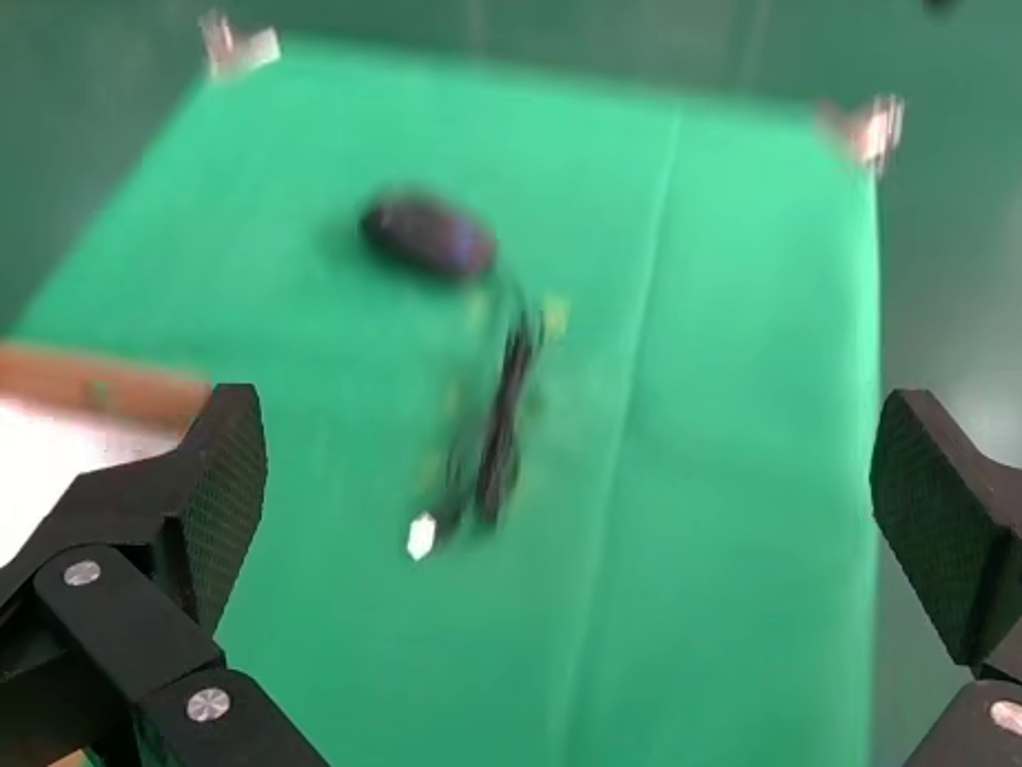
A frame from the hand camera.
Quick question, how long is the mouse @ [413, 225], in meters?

0.090 m.

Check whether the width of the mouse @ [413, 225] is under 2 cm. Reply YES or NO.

NO.

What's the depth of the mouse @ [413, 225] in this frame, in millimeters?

625 mm.

